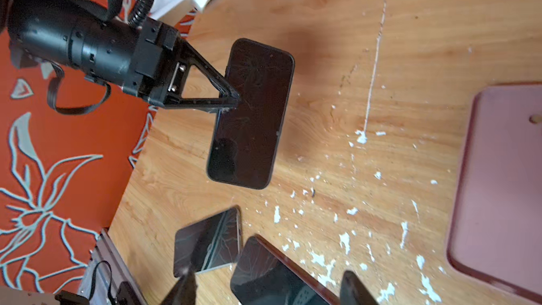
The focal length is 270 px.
Operator: left or right: gripper position relative to the black phone seen at [208, 243] in the image?
Robot: right
Operator: Moving the pink case seen at [526, 176] so it sits at the black phone seen at [208, 243]: farther from the camera, or closer to the camera?
Robot: farther
Operator: In the picture, would the pink case seen at [526, 176] be moved right or left to get to the black phone seen at [208, 243]?
Robot: left
